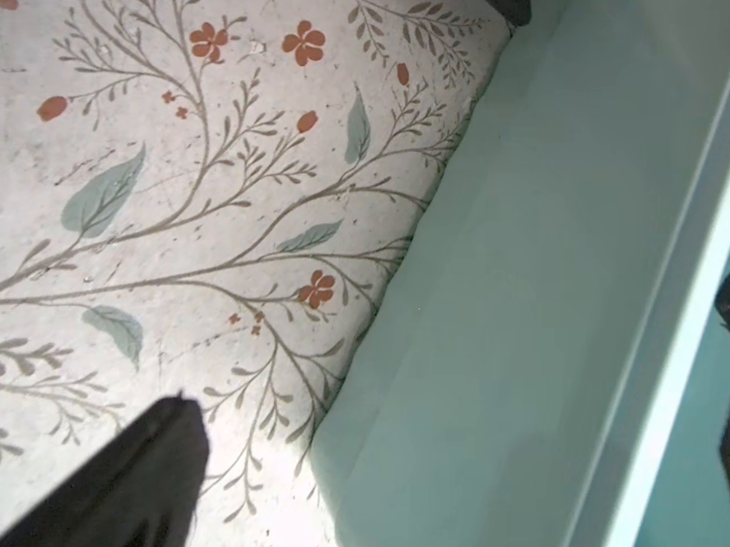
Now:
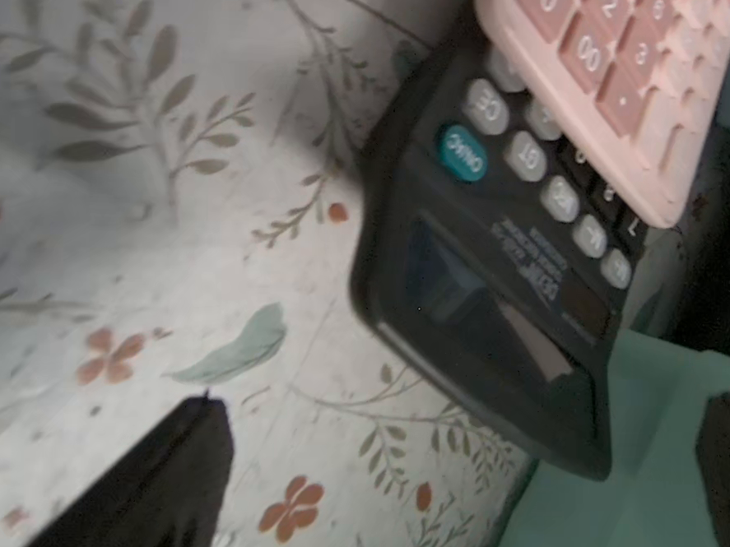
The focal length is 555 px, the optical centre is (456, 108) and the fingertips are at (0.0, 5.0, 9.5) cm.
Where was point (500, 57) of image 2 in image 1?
out of view
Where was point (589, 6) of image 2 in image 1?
out of view
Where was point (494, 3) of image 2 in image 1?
out of view
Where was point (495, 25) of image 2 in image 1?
out of view
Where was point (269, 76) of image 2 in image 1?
out of view
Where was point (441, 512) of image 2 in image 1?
[418, 91]
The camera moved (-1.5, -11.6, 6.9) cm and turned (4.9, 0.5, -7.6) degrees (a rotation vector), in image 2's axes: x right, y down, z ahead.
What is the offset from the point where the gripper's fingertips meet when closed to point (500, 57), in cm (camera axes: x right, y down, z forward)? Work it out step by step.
Same point in image 1: out of view, so can't triangulate
Depth: about 15.2 cm
Right of the camera = (x - centre x) * depth / focal length = (500 - 456) * 15.2 / 555 = 1.2 cm
Down from the camera = (y - centre y) * depth / focal length = (57 - 108) * 15.2 / 555 = -1.4 cm
Offset = (right, down, depth) - fingertips = (1.2, -1.4, 15.2) - (0.0, 5.0, 9.5) = (1.2, -6.4, 5.7) cm
Between the fingers? no
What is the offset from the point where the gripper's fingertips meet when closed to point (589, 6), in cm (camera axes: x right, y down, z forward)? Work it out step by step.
Same point in image 1: out of view, so can't triangulate
Depth: about 15.6 cm
Right of the camera: about 3.7 cm
Down from the camera: about -2.7 cm
Offset = (right, down, depth) - fingertips = (3.7, -2.7, 15.6) - (0.0, 5.0, 9.5) = (3.7, -7.7, 6.1) cm
Between the fingers? no
